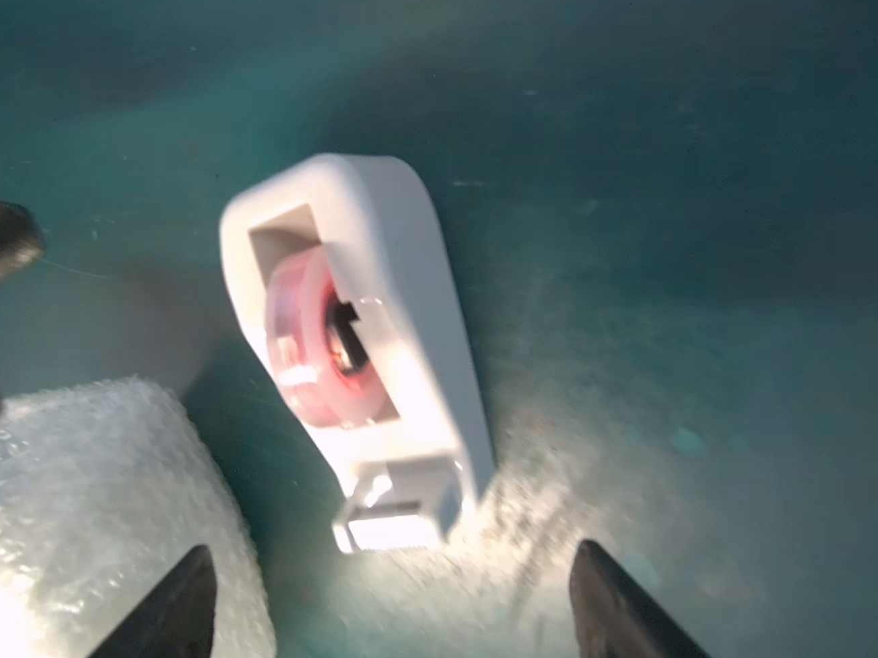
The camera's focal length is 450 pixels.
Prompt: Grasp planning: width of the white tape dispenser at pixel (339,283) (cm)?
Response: ~6.7 centimetres.

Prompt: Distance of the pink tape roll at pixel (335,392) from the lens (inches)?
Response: ~5.3 inches.

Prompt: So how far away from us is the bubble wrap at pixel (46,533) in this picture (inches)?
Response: ~5.8 inches.

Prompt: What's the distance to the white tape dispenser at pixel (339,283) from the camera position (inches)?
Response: ~5.2 inches.

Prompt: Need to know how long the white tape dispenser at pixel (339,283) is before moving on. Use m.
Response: ~0.112 metres.

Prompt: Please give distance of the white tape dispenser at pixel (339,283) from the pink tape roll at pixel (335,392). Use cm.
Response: ~3.0 centimetres.

